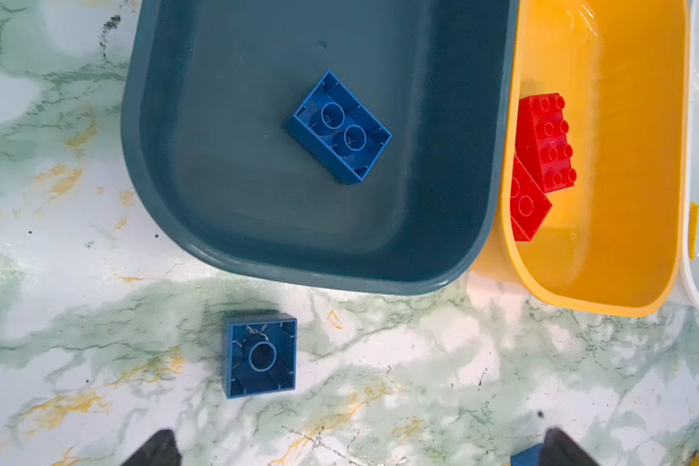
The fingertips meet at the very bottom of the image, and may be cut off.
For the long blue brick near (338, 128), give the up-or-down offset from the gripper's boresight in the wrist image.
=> 2.9 cm up
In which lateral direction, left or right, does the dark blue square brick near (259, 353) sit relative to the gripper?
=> left
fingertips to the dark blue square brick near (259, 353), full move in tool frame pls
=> 4.5 cm left, 5.9 cm down, 9.1 cm forward
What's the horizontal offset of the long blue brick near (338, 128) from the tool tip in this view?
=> 0.7 cm left
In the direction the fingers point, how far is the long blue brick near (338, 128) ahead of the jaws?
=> 14.9 cm
